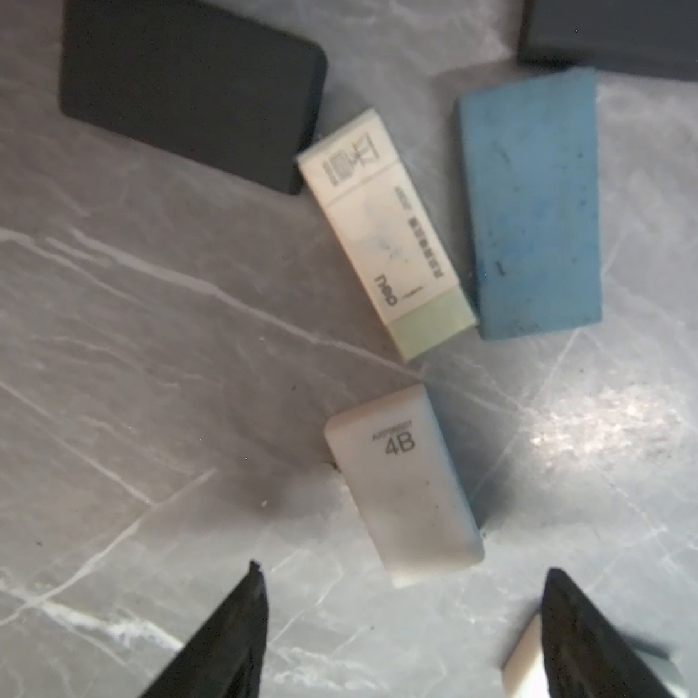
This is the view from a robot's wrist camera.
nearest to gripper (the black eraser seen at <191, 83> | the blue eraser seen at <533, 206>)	blue eraser
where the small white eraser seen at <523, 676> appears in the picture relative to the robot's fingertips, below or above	below
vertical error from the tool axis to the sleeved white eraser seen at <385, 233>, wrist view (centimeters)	7 up
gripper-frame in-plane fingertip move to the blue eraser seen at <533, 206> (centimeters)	2 to the right, then 8 up
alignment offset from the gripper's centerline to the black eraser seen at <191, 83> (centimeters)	4 to the left, then 9 up
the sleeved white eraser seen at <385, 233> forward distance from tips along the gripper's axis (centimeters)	2
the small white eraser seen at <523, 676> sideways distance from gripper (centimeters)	3 to the right
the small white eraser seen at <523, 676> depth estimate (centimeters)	11
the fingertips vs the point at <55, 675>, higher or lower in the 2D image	higher
